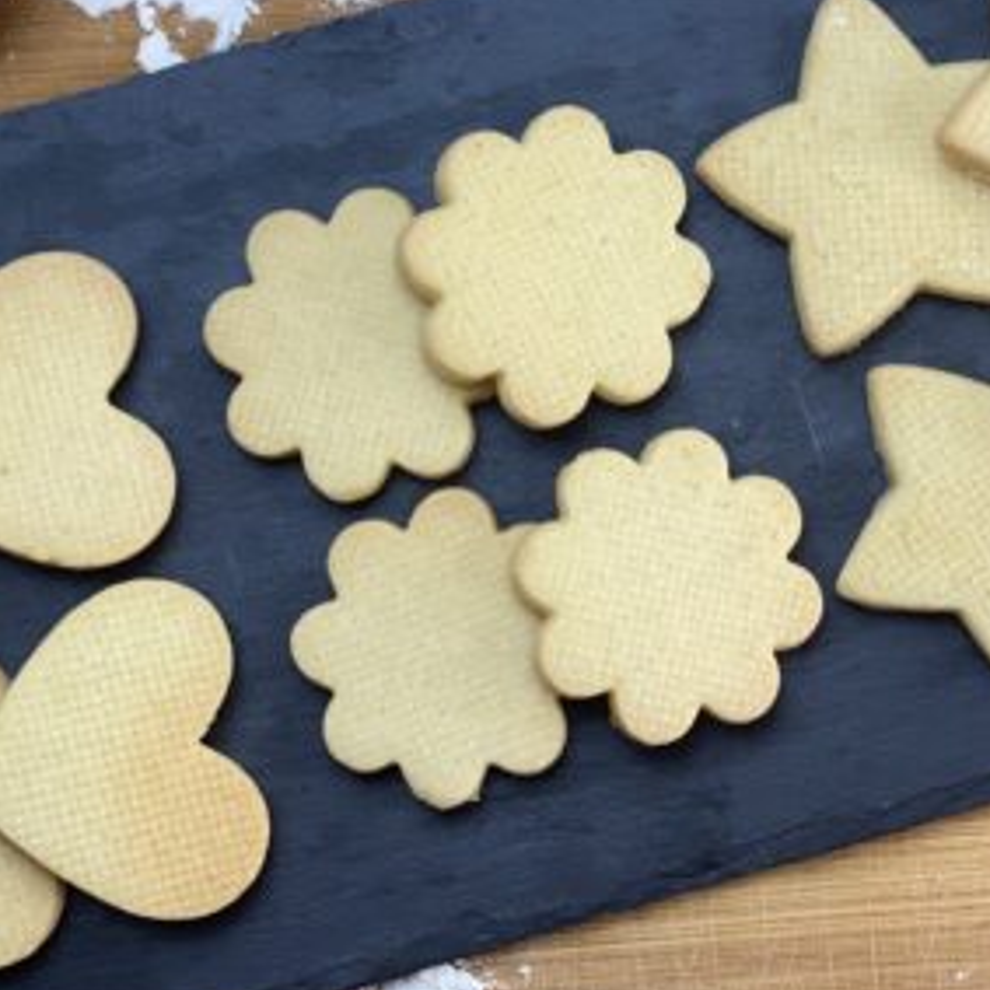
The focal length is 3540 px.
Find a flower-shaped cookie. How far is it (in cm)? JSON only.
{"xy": [557, 267], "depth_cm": 58.0}
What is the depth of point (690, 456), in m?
0.574
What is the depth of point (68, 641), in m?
0.567
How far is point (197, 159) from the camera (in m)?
0.598
